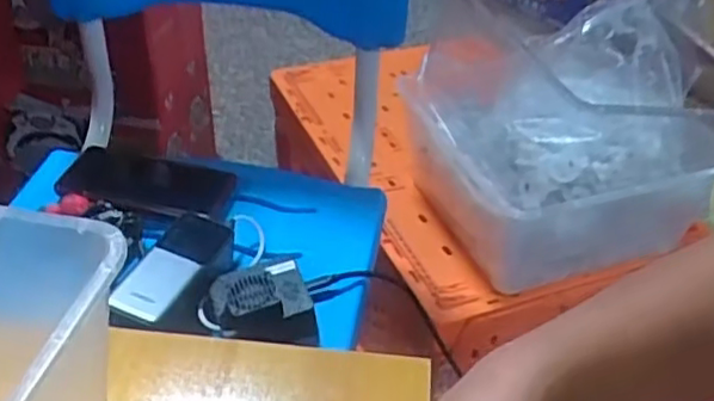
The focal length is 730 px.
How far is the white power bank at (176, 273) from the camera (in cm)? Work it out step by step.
Edge pixels: (220, 223), (135, 318)
Physical size ≈ 10.8 cm
Size in pixels = sqrt((220 - 135)^2 + (318 - 223)^2) = 127 px
Depth = focal length * physical size / size in pixels = 730 * 10.8 / 127 = 62.1 cm
